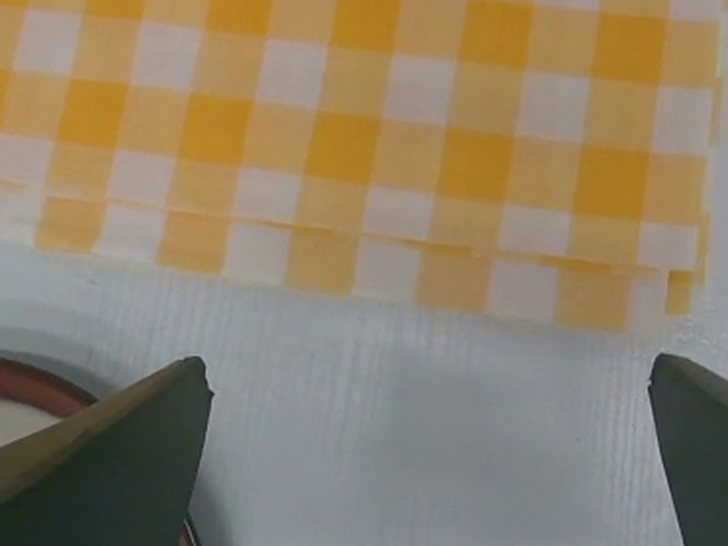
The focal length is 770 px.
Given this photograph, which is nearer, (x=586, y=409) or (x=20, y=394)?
(x=586, y=409)

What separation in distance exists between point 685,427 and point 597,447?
0.145 metres

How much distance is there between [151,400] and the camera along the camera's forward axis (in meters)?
0.123

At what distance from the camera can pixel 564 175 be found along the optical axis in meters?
0.276

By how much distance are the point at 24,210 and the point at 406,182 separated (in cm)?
15.1

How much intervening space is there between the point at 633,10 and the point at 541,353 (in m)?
0.133

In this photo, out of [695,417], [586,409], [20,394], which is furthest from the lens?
[20,394]

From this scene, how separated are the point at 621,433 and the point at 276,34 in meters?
0.199

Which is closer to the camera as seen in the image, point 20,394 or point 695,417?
point 695,417

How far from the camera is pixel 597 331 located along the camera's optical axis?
270mm

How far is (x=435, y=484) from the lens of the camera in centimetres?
27.3

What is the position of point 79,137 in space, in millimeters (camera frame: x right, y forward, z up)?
(-111, 310, 53)

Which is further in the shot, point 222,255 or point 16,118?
point 16,118

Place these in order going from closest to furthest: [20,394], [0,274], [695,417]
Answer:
[695,417]
[20,394]
[0,274]

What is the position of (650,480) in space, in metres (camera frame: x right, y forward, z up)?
(0.102, 0.261, -0.074)

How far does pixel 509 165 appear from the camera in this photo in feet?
0.919

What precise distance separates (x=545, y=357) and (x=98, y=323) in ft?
0.558

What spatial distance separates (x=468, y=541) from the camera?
269 mm

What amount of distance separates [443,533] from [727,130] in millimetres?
180

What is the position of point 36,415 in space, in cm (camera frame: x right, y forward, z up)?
(-12.1, 29.4, -5.3)

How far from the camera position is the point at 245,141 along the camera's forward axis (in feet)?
0.978

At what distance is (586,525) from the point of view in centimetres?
26.3

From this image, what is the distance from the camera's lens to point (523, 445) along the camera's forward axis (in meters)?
0.270
